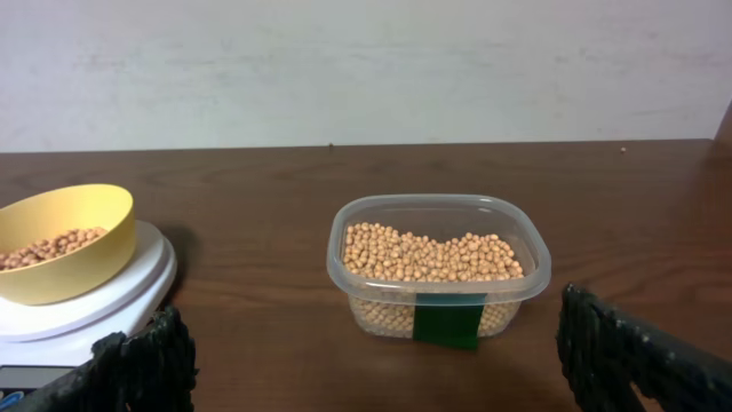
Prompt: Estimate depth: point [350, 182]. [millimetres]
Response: I'd estimate 511 millimetres.

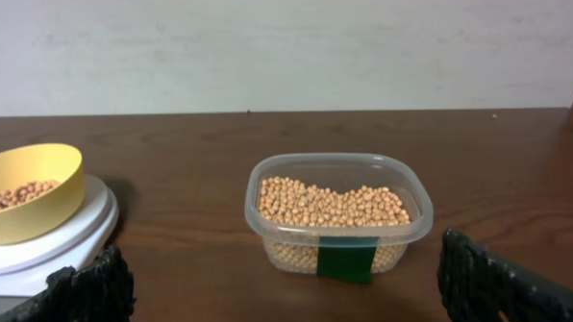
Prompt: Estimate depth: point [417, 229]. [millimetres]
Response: I'd estimate 245 millimetres.

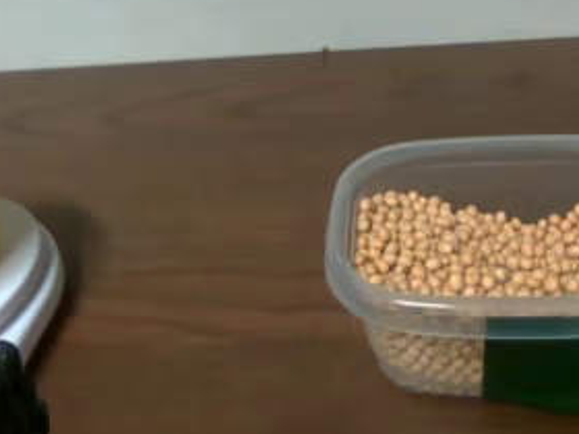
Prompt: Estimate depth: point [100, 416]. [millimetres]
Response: I'd estimate 320 millimetres.

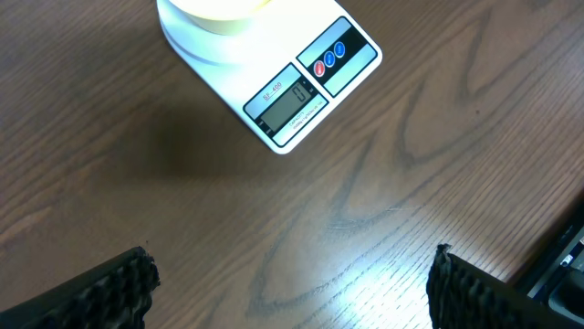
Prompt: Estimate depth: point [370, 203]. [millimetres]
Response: I'd estimate 298 millimetres.

